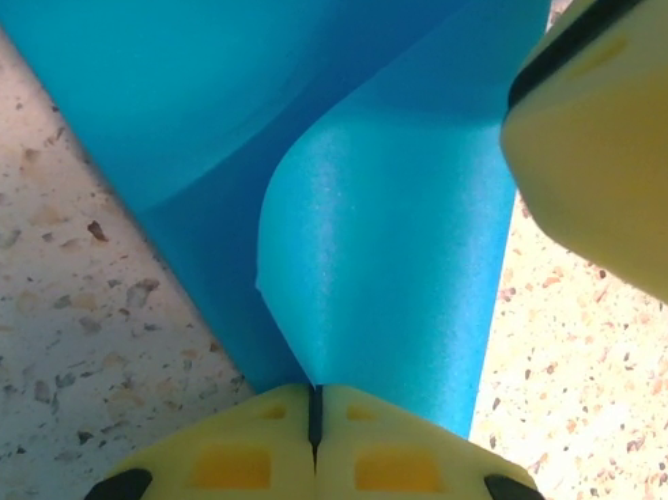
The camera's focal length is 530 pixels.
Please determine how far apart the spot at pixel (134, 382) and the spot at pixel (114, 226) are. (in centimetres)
2.6 centimetres
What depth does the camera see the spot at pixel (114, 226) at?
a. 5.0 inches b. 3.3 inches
b
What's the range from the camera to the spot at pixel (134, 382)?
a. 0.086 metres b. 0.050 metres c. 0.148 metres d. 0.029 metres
a
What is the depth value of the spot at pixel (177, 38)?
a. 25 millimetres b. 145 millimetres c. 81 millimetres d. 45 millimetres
c
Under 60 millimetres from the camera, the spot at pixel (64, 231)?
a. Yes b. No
b
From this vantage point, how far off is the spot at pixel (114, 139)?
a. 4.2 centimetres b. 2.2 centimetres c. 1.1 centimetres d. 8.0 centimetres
d
